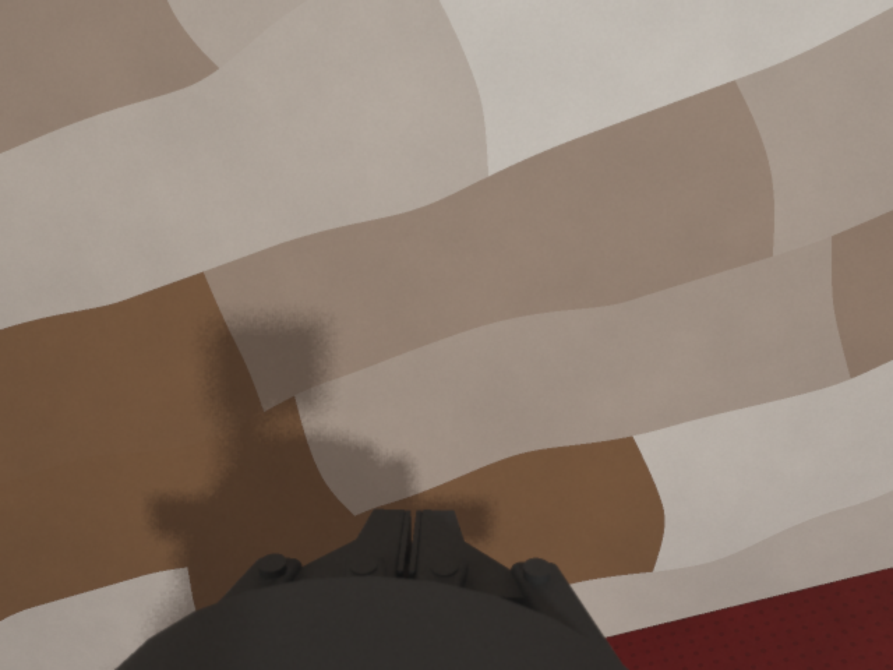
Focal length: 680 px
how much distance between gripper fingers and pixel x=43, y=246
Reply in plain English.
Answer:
The straight-line distance between the gripper tips and pixel x=43, y=246 is 0.184 meters.
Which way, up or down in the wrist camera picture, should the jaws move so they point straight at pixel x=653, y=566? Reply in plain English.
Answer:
To be aimed dead at pixel x=653, y=566, I should move in my camera view down.
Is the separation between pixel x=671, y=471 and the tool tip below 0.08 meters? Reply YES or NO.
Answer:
NO.
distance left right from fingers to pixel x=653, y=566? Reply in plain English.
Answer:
Compared with the fingertips, pixel x=653, y=566 sits off to the side by 0.085 meters to the right.
